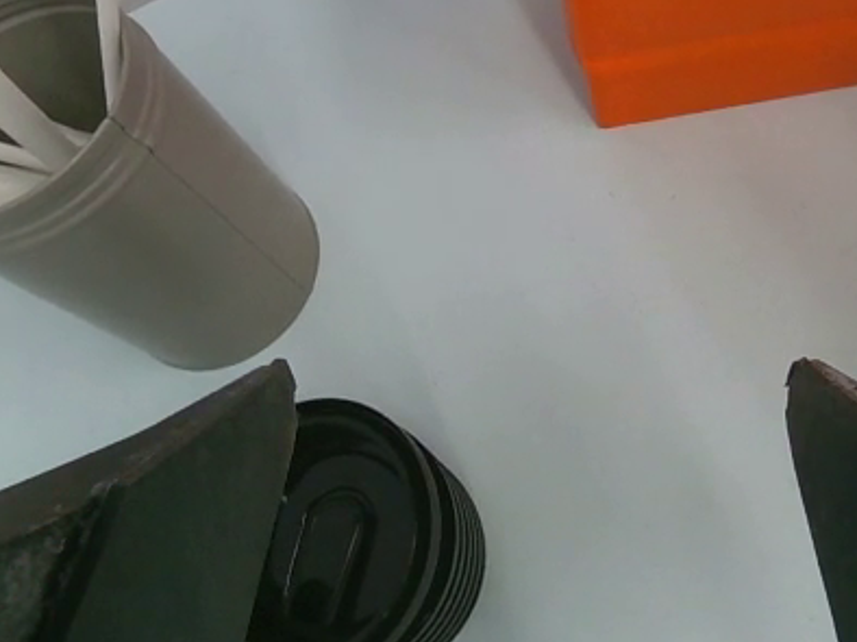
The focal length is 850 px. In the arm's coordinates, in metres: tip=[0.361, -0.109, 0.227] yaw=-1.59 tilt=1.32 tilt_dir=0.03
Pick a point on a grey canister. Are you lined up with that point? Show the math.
Grey canister: at (164, 236)
Spot straight below the gripper: (637, 547)
Error right in the picture ≈ -0.159 m
Error up in the picture ≈ 0.100 m
Picture right, in the arm's axes = (cos(yaw), sin(yaw)) = (cos(-1.59), sin(-1.59)) = (-0.019, -1.000)
Picture up, in the arm's axes = (-sin(yaw), cos(yaw)) = (1.000, -0.019)
Move = error right * picture right + error up * picture up = -0.159 * (-0.019, -1.000) + 0.100 * (1.000, -0.019) = (0.103, 0.157) m
New position = tip + move = (0.361, -0.109) + (0.103, 0.157) = (0.464, 0.048) m
Length of the move = sqrt(0.103^2 + 0.157^2) = 0.188 m
Lined up (within 0.02 m)? 0.188 >= 0.02, so no
